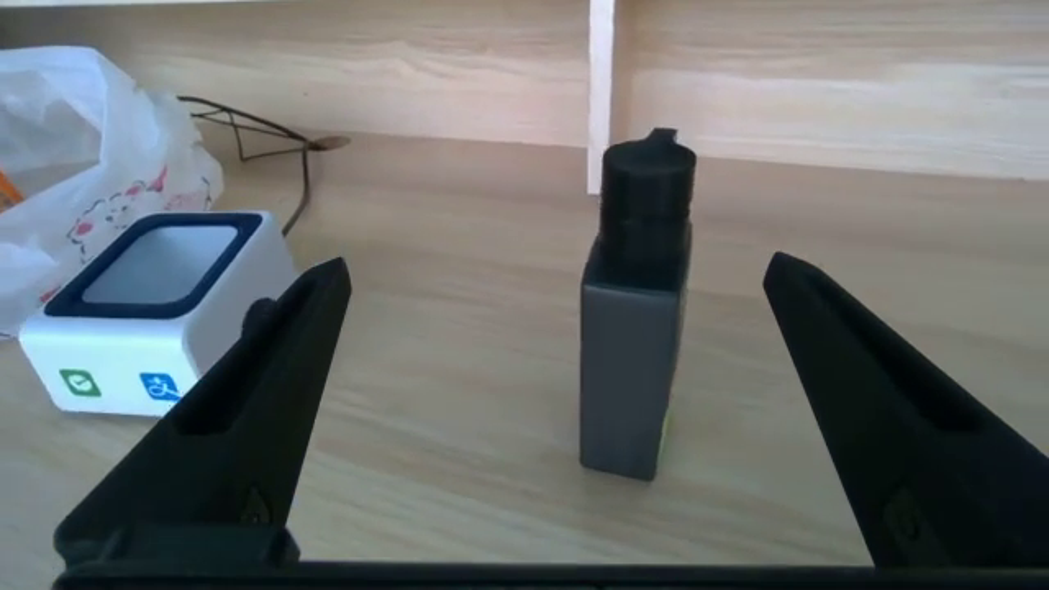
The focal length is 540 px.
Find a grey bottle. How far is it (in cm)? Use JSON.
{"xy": [636, 369], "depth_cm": 19.9}
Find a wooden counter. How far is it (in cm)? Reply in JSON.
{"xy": [459, 408], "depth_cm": 28.0}
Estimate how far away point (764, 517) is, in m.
0.220
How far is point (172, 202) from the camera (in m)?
0.438
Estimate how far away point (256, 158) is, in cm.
59.1
